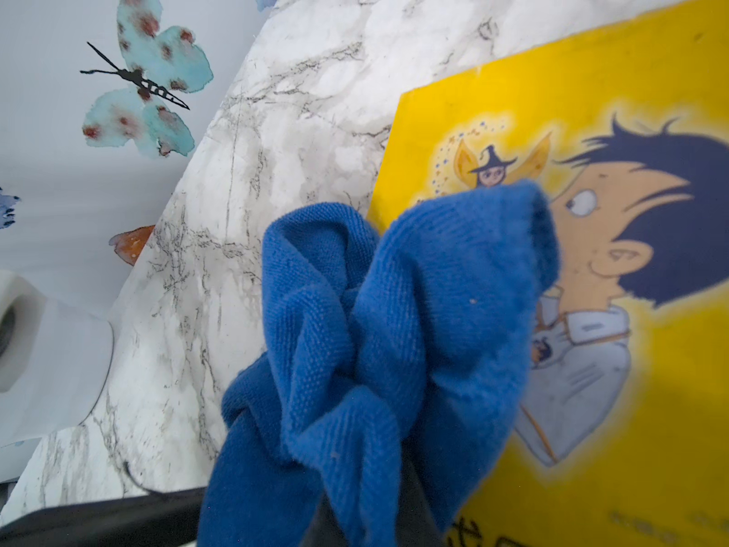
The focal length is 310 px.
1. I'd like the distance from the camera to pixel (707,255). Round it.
It's roughly 7 cm from the lens.
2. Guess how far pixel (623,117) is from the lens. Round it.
I'd estimate 9 cm.
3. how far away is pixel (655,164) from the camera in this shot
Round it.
It's about 8 cm away.
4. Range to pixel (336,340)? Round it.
Around 8 cm.
